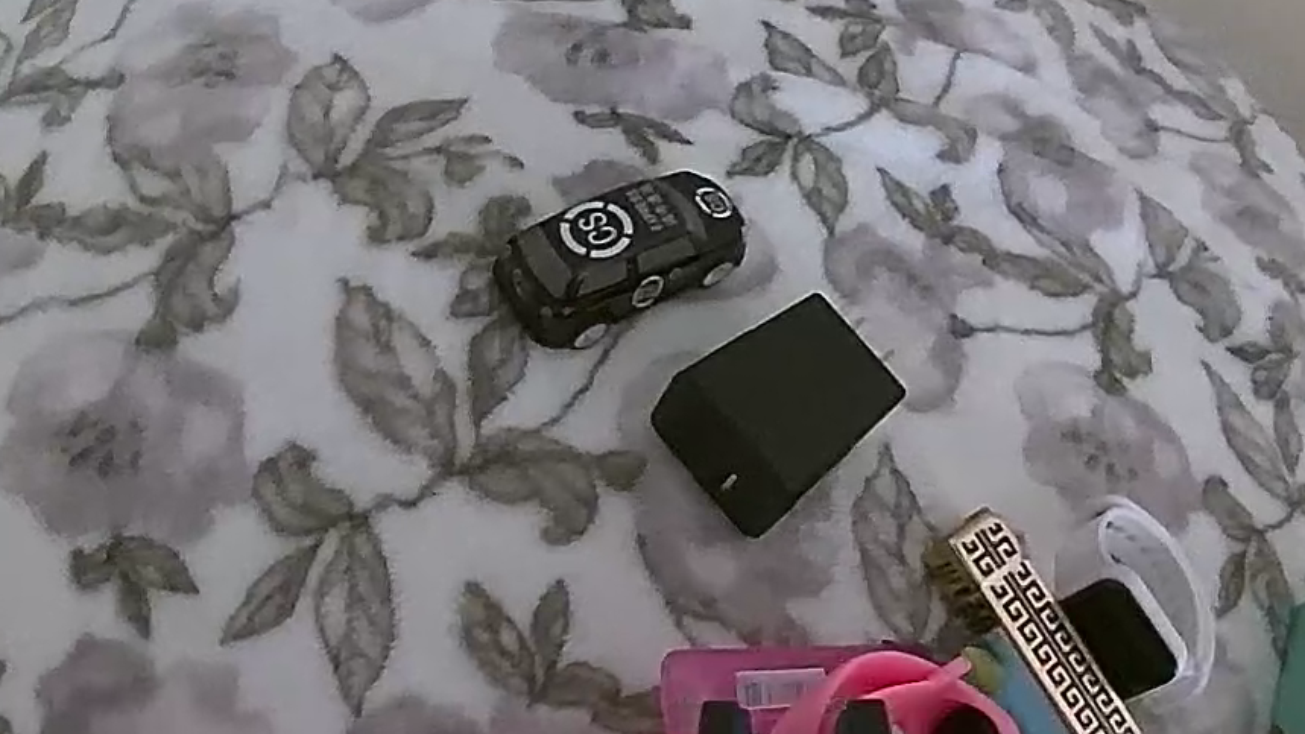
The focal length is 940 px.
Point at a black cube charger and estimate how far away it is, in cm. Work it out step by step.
Location: (780, 401)
Edges: (693, 478), (856, 333)
Size in the image = √((856 − 693)² + (478 − 333)²) = 218 px
Physical size ≈ 5.6 cm
Depth = focal length × physical size ÷ size in the image = 940 × 5.6 ÷ 218 = 24.1 cm
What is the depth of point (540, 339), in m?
0.235
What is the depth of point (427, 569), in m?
0.208
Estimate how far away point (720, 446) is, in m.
0.225
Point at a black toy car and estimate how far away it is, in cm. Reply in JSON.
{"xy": [576, 271], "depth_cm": 22.3}
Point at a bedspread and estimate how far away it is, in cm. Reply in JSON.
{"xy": [104, 573], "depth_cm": 17.8}
